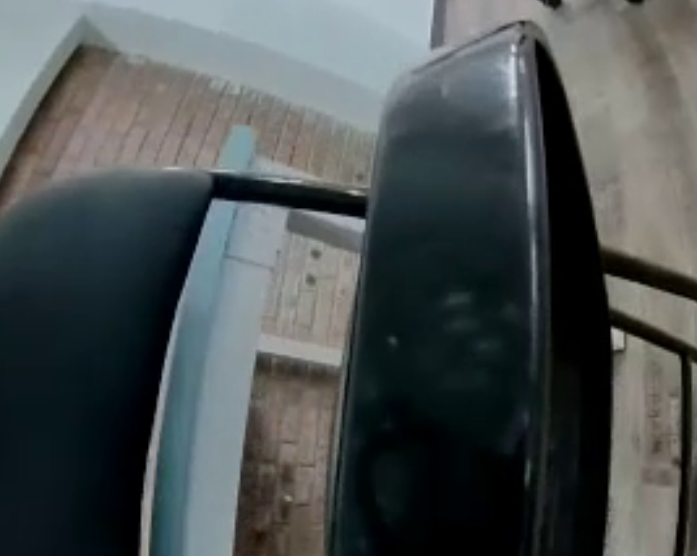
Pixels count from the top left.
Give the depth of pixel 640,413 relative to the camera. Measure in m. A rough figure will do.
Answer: Pixel 640,413 appears at a camera distance of 0.59 m.
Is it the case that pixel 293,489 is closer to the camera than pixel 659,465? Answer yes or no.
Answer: no
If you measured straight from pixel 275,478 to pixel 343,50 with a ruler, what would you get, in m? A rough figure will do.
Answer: The real-world distance between pixel 275,478 and pixel 343,50 is approximately 1.51 m.
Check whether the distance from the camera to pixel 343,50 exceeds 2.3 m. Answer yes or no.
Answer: no
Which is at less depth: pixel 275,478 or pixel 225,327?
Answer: In the comparison between pixel 275,478 and pixel 225,327, the closer to the camera is pixel 225,327.
